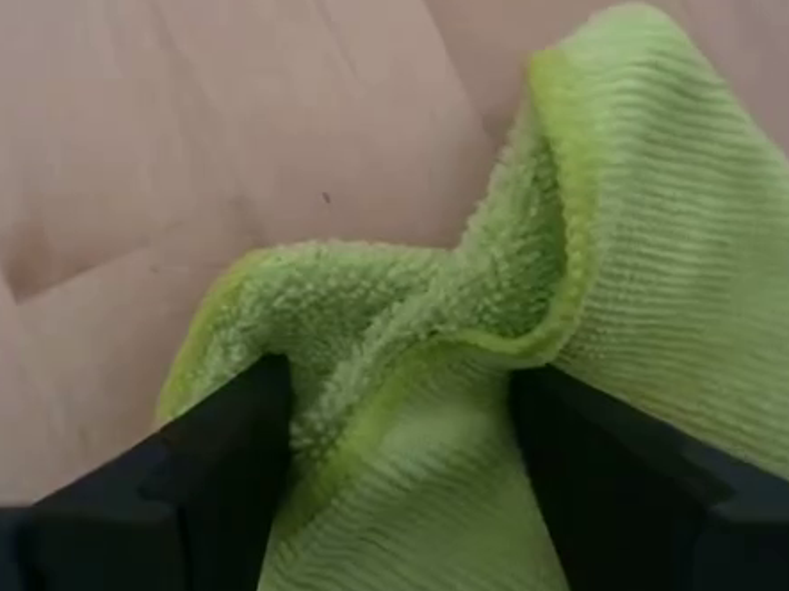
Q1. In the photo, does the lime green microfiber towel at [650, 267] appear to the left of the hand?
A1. no

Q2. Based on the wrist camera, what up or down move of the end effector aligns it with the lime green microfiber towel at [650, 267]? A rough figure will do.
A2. 1 in up

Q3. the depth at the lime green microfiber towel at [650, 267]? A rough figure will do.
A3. 4 in

